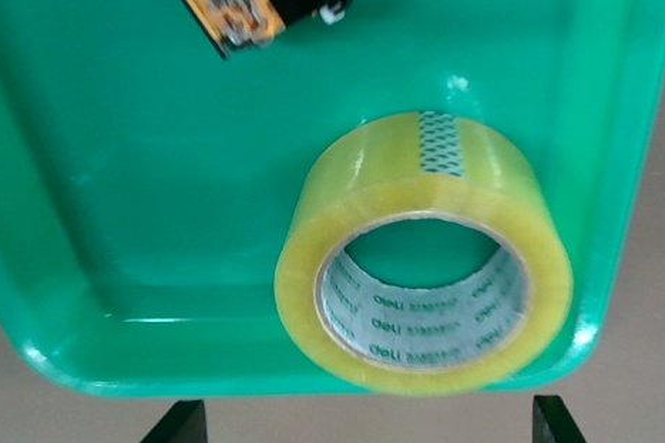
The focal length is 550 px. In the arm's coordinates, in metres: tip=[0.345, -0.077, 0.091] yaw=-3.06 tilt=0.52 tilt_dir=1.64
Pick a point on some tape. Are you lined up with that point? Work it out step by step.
Tape: at (454, 336)
Spot straight below the gripper: (383, 213)
Gap right in the picture ≈ 0.031 m
Gap up in the picture ≈ -0.043 m
Picture right, in the arm's axes = (cos(yaw), sin(yaw)) = (cos(-3.06), sin(-3.06)) = (-0.997, -0.082)
Picture up, in the arm's axes = (-sin(yaw), cos(yaw)) = (0.082, -0.997)
Move = gap right * picture right + gap up * picture up = 0.031 * (-0.997, -0.082) + (-0.043) * (0.082, -0.997) = (-0.034, 0.040) m
Goal = tip + move = (0.345, -0.077) + (-0.034, 0.040) = (0.311, -0.037) m
Distance to move = sqrt((-0.034)^2 + 0.040^2) = 0.052 m
Lined up (within 0.02 m)? 0.052 >= 0.02, so no
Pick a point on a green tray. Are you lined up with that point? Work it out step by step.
Green tray: at (128, 165)
Spot straight below the gripper: (383, 213)
Gap right in the picture ≈ -0.104 m
Gap up in the picture ≈ 0.029 m
Picture right, in the arm's axes = (cos(yaw), sin(yaw)) = (cos(-3.06), sin(-3.06)) = (-0.997, -0.082)
Picture up, in the arm's axes = (-sin(yaw), cos(yaw)) = (0.082, -0.997)
Move = gap right * picture right + gap up * picture up = -0.104 * (-0.997, -0.082) + 0.029 * (0.082, -0.997) = (0.106, -0.020) m
Goal = tip + move = (0.345, -0.077) + (0.106, -0.020) = (0.451, -0.097) m
Distance to move = sqrt(0.106^2 + (-0.020)^2) = 0.108 m
Lined up (within 0.02 m)? 0.108 >= 0.02, so no
